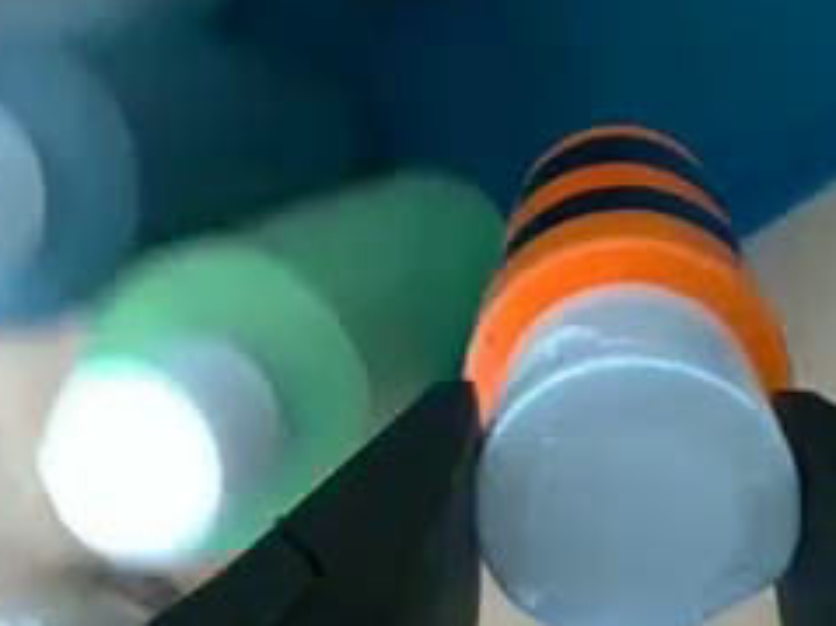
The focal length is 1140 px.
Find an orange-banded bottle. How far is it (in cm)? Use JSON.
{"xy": [627, 351], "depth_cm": 9.0}
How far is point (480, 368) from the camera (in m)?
0.112
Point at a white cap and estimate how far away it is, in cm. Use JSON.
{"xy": [169, 431], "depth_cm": 14.8}
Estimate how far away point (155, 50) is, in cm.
20.4
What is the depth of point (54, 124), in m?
0.171
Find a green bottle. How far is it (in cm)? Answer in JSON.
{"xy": [285, 326], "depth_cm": 17.1}
